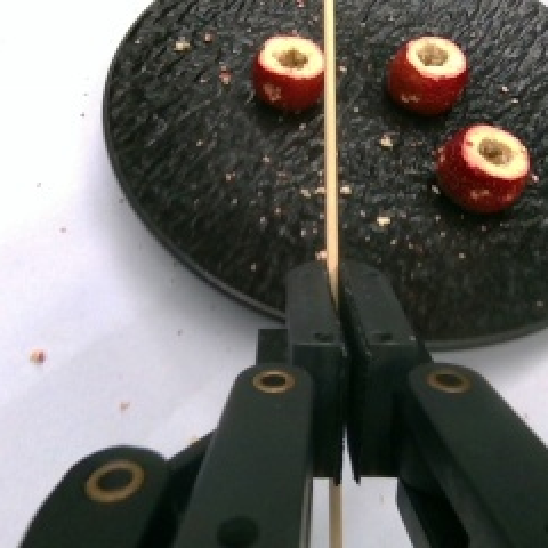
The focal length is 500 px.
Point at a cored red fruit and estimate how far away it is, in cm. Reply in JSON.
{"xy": [485, 156], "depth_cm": 18.1}
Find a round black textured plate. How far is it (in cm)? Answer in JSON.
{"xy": [218, 160], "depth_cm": 18.2}
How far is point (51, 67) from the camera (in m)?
0.217
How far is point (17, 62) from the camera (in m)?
0.217
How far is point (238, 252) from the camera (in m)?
0.157
